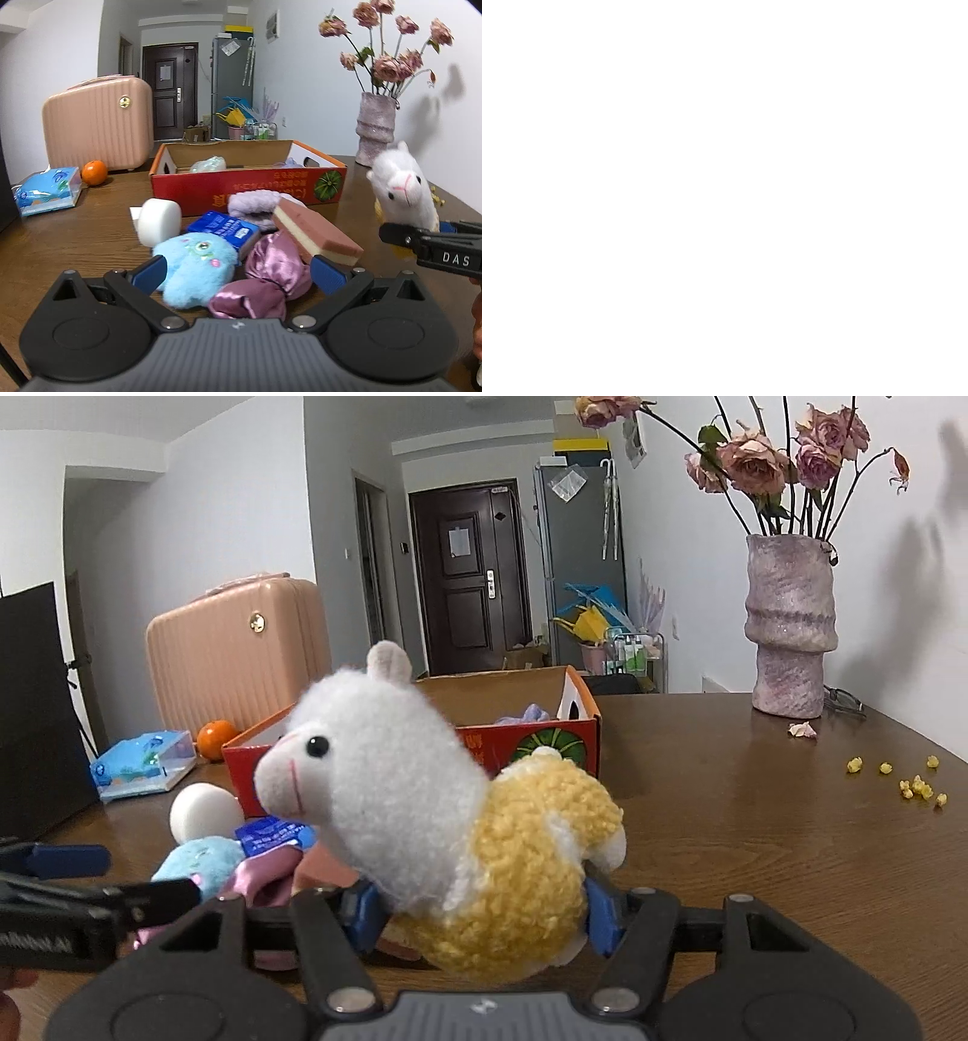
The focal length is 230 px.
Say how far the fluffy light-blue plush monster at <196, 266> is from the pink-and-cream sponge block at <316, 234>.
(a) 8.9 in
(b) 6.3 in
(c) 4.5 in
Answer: c
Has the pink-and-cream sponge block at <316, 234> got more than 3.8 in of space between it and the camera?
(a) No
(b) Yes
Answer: b
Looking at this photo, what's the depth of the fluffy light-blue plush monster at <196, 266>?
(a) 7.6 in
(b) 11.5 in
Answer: a
